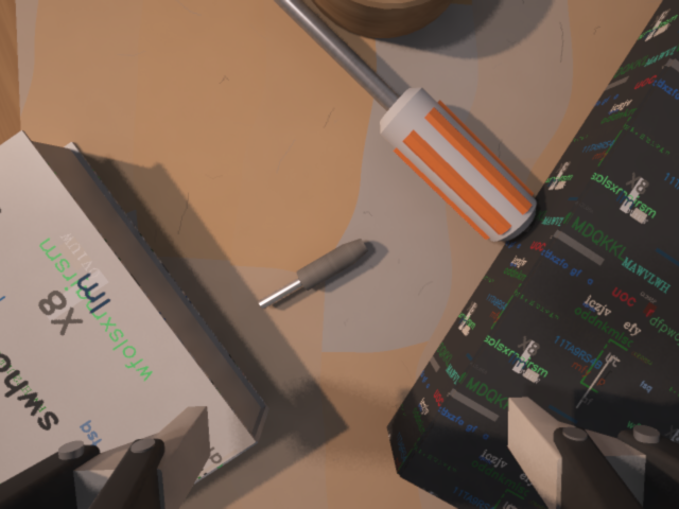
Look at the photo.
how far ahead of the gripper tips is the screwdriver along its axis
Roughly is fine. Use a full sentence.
Moving straight along its axis, the tool tip reaches the level of the screwdriver after 3 centimeters.
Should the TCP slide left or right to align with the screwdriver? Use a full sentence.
Relative to the gripper, the screwdriver is on the right.
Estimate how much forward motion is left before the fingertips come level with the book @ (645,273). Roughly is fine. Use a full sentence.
Looking down the gripper's axis, the fingertips are behind the book @ (645,273) by 2 centimeters.
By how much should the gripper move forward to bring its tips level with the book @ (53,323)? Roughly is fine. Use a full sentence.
The forward offset of the book @ (53,323) from the gripper's fingertips along the tool axis is 2 centimeters.
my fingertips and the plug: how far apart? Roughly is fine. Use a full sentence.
The distance from the fingertips to the plug is 6 centimeters.
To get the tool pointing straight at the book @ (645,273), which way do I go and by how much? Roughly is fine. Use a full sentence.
Lining the jaws up with the book @ (645,273) requires a translation of 9 centimeters right and 4 centimeters up.
